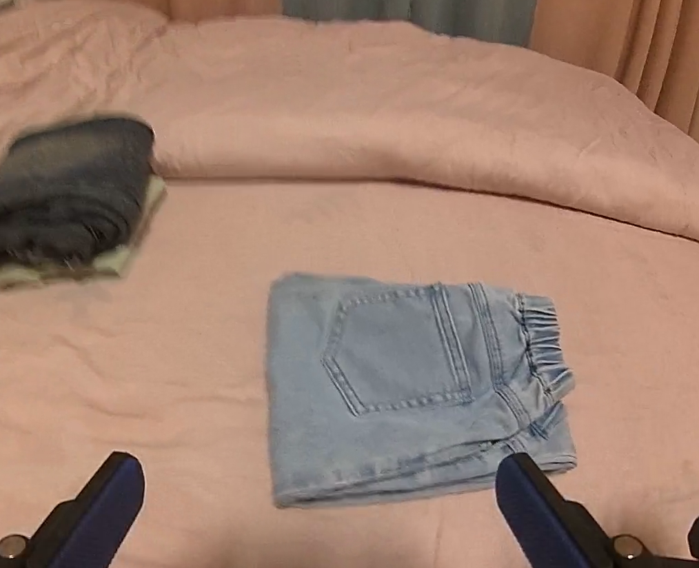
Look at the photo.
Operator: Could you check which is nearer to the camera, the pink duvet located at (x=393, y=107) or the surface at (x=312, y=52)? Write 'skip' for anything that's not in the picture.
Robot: The pink duvet located at (x=393, y=107) is nearer the lens.
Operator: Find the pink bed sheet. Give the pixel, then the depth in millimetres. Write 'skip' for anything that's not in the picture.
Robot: (x=118, y=369), 321 mm
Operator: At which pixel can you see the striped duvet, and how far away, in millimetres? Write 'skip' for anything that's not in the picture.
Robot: skip
